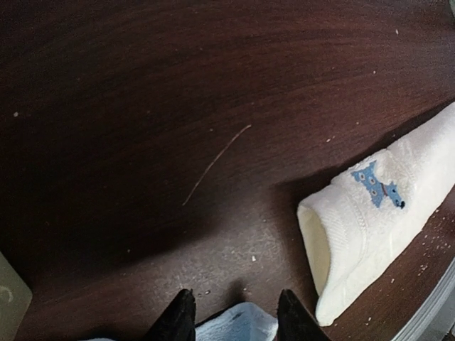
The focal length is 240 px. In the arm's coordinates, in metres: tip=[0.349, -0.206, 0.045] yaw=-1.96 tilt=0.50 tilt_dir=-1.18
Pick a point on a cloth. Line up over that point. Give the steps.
Cloth: pixel (244, 322)
Spot straight below the gripper: (211, 266)
Gap right in the picture: about 0.017 m
Gap up in the picture: about -0.039 m
Picture right, in the arm's axes = (cos(yaw), sin(yaw)) = (cos(-1.96), sin(-1.96)) = (-0.379, -0.925)
Picture up, in the arm's axes = (-sin(yaw), cos(yaw)) = (0.925, -0.379)
Move = gap right * picture right + gap up * picture up = 0.017 * (-0.379, -0.925) + (-0.039) * (0.925, -0.379) = (-0.043, -0.001) m
Goal = tip + move = (0.349, -0.206) + (-0.043, -0.001) = (0.306, -0.207) m
Length of the move = sqrt((-0.043)^2 + (-0.001)^2) = 0.043 m
Lined up already (within 0.02 m)? 0.043 >= 0.02, so no
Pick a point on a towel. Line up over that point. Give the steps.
Towel: pixel (360, 222)
Spot straight below the gripper: (211, 266)
Gap right in the picture: about 0.084 m
Gap up in the picture: about 0.024 m
Picture right, in the arm's axes = (cos(yaw), sin(yaw)) = (cos(-1.96), sin(-1.96)) = (-0.379, -0.925)
Picture up, in the arm's axes = (-sin(yaw), cos(yaw)) = (0.925, -0.379)
Move = gap right * picture right + gap up * picture up = 0.084 * (-0.379, -0.925) + 0.024 * (0.925, -0.379) = (-0.010, -0.087) m
Goal = tip + move = (0.349, -0.206) + (-0.010, -0.087) = (0.339, -0.293) m
Length of the move = sqrt((-0.010)^2 + (-0.087)^2) = 0.088 m
Lined up already (within 0.02 m)? 0.088 >= 0.02, so no
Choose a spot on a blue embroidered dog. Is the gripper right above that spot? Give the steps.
Blue embroidered dog: pixel (378, 190)
Spot straight below the gripper: (211, 266)
Gap right in the picture: about 0.112 m
Gap up in the picture: about 0.041 m
Picture right, in the arm's axes = (cos(yaw), sin(yaw)) = (cos(-1.96), sin(-1.96)) = (-0.379, -0.925)
Picture up, in the arm's axes = (-sin(yaw), cos(yaw)) = (0.925, -0.379)
Move = gap right * picture right + gap up * picture up = 0.112 * (-0.379, -0.925) + 0.041 * (0.925, -0.379) = (-0.005, -0.119) m
Goal = tip + move = (0.349, -0.206) + (-0.005, -0.119) = (0.344, -0.325) m
Length of the move = sqrt((-0.005)^2 + (-0.119)^2) = 0.119 m
Lined up (within 0.02 m)? 0.119 >= 0.02, so no
